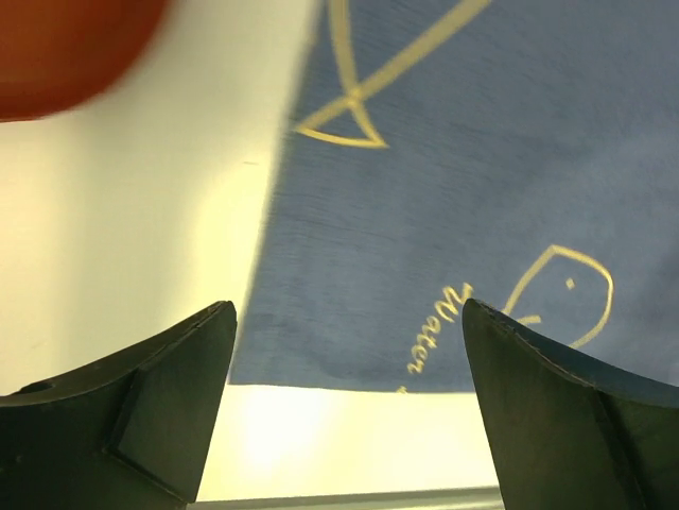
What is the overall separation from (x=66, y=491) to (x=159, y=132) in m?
0.180

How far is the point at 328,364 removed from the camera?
311 millimetres

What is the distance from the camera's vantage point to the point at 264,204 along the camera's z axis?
240 millimetres

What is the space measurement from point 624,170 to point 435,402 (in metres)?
0.242

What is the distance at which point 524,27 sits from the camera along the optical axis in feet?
0.752

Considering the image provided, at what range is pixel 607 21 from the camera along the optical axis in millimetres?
241

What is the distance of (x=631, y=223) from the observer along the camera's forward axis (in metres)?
0.328

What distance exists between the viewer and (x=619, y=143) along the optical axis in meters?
0.285

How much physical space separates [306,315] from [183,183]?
117 millimetres

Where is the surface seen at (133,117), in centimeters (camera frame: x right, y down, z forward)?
(-10.3, -6.7, 20.0)

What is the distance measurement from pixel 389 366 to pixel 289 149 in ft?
0.627

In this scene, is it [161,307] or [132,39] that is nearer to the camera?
[132,39]

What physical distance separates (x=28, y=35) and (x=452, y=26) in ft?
0.652

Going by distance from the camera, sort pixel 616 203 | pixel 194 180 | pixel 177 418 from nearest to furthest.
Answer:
pixel 177 418
pixel 194 180
pixel 616 203

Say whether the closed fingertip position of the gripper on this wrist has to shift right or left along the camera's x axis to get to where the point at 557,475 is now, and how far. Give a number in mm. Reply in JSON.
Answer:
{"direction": "right", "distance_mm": 41}

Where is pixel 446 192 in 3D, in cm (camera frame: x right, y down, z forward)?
(6.5, -4.0, 26.6)

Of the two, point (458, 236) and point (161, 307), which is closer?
point (161, 307)

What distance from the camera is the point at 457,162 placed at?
0.846 ft

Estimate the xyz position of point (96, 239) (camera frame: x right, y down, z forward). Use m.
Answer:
(-0.136, -0.009, 0.224)

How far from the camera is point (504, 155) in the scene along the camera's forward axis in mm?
265

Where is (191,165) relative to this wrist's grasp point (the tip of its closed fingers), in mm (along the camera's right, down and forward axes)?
(-82, -67, 70)

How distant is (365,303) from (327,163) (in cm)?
10.6

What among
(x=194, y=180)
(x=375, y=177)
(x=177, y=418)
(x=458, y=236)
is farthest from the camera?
(x=458, y=236)

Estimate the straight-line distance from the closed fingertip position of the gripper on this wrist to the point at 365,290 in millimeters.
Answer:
138

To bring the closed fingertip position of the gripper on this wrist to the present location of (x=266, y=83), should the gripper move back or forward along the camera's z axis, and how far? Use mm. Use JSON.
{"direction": "forward", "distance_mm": 60}

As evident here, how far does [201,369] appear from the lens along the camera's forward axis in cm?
11.5

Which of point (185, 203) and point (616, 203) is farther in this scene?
point (616, 203)
